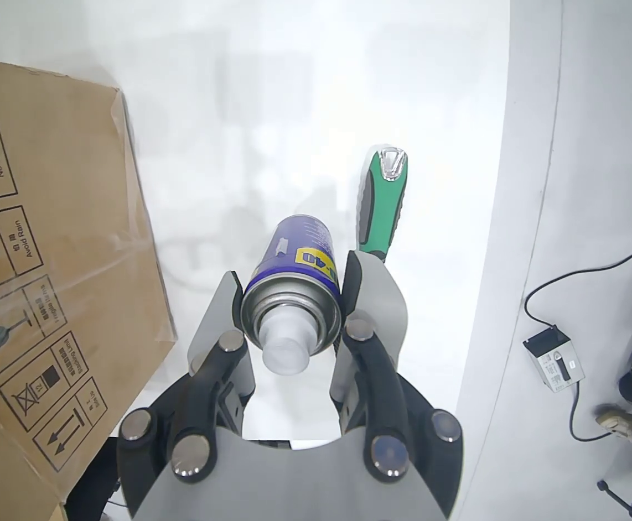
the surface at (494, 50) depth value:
177mm
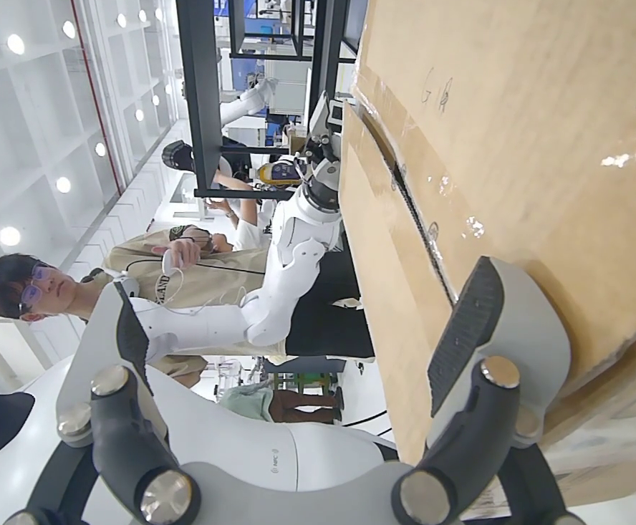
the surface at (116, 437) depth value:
68mm
